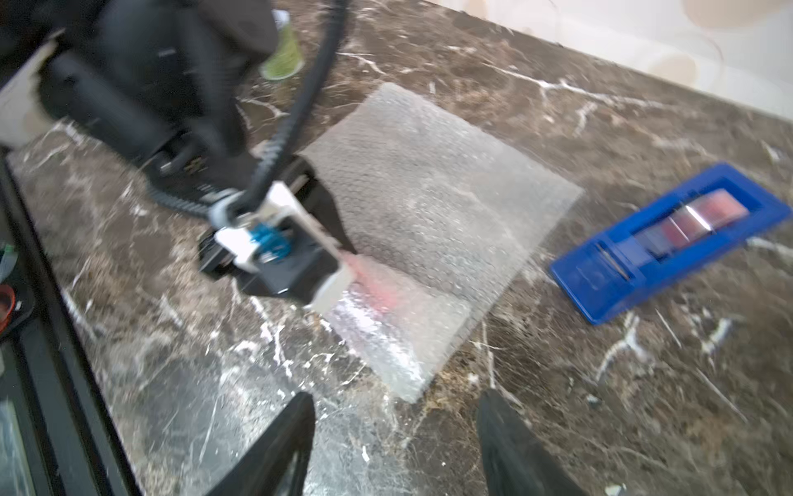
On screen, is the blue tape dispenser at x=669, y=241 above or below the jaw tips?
above
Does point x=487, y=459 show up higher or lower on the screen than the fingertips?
lower
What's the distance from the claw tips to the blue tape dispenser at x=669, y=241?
24.9 cm
